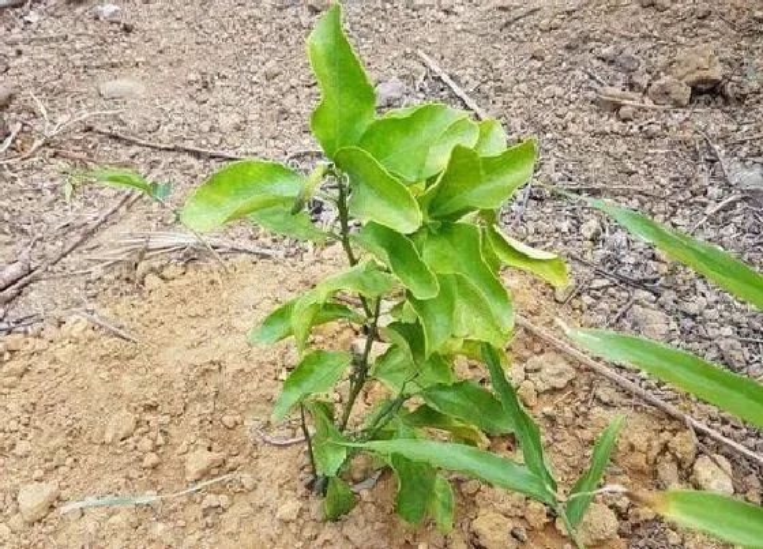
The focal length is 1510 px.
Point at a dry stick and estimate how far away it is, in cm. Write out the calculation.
Pixel: (169, 145)
Opposite edges: (87, 128), (250, 157)
Span in pixels = sqrt((250 - 87)^2 + (157 - 128)^2) = 166 px
Actual span ≈ 16.7 cm
Distance from the camera = focal length * actual span / span in pixels = 1510 * 16.7 / 166 = 151.9 cm
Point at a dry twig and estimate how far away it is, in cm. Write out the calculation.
Pixel: (453, 86)
Opposite edges: (417, 51), (487, 117)
Span in pixels = sqrt((487 - 417)^2 + (117 - 51)^2) = 96 px
Actual span ≈ 10.0 cm
Distance from the camera = focal length * actual span / span in pixels = 1510 * 10.0 / 96 = 157.3 cm
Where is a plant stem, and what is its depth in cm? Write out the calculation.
Pixel: (361, 365)
Opposite edges: (342, 431), (380, 299)
Span in pixels = sqrt((380 - 342)^2 + (431 - 299)^2) = 137 px
Actual span ≈ 10.3 cm
Distance from the camera = focal length * actual span / span in pixels = 1510 * 10.3 / 137 = 113.5 cm
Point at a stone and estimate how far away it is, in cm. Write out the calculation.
Pixel: (696, 68)
Opposite edges: (671, 64), (722, 72)
Span in pixels = sqrt((722 - 671)^2 + (72 - 64)^2) = 52 px
Actual span ≈ 5.4 cm
Distance from the camera = focal length * actual span / span in pixels = 1510 * 5.4 / 52 = 156.8 cm
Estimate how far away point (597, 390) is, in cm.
128.8
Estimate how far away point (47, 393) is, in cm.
128.9
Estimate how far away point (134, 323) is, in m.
1.339
